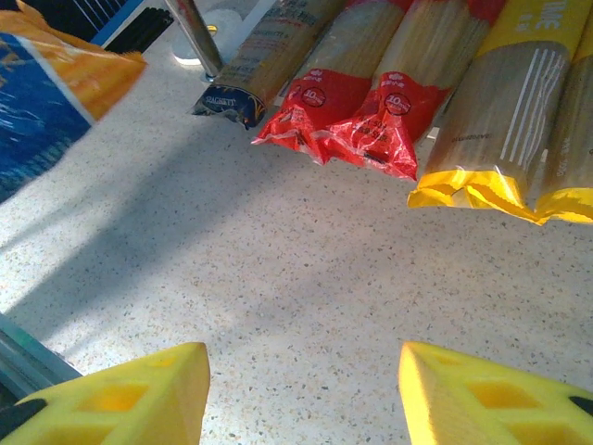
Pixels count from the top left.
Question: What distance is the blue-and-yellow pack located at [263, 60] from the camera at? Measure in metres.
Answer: around 0.364 m

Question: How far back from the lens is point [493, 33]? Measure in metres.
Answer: around 0.307 m

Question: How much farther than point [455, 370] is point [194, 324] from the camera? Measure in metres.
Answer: around 0.279 m

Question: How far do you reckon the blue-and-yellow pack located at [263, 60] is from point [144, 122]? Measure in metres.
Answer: around 0.245 m

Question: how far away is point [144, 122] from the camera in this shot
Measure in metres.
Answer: around 0.520 m

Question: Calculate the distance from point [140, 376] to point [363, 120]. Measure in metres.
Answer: around 0.237 m

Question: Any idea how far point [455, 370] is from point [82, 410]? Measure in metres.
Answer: around 0.070 m

